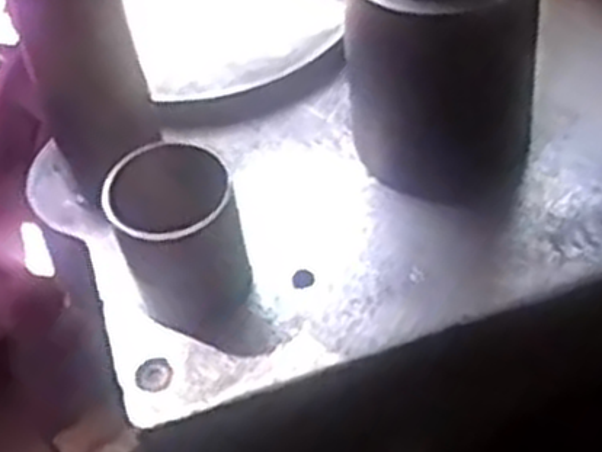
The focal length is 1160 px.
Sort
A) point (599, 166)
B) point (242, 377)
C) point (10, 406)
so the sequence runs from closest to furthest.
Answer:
point (242, 377), point (599, 166), point (10, 406)

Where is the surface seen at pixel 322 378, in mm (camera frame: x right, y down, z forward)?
(12, 84, 650)

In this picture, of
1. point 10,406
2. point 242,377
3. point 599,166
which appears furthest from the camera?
point 10,406

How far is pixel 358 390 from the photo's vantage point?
68.5 centimetres

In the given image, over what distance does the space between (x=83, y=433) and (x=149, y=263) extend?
441 millimetres

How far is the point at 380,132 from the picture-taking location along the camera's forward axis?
0.695 metres

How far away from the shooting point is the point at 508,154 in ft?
2.236

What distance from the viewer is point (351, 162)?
0.746 m

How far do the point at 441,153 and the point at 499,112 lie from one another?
1.89 inches

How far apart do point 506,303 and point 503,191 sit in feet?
0.237

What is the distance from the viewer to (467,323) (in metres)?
0.661

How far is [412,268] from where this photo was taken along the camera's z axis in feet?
2.232

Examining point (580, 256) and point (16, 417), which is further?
point (16, 417)

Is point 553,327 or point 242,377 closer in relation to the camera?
point 242,377

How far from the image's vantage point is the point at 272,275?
685 mm

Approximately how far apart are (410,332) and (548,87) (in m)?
0.199

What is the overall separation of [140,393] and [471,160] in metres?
0.235

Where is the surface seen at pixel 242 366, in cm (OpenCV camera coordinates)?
(-3.2, 7.7, 64.5)

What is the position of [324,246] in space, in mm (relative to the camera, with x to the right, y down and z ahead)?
(15, 12, 698)

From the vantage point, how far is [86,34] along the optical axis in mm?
667

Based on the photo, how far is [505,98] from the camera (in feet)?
2.134

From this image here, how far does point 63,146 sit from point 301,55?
0.580ft

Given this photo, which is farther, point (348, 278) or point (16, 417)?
point (16, 417)
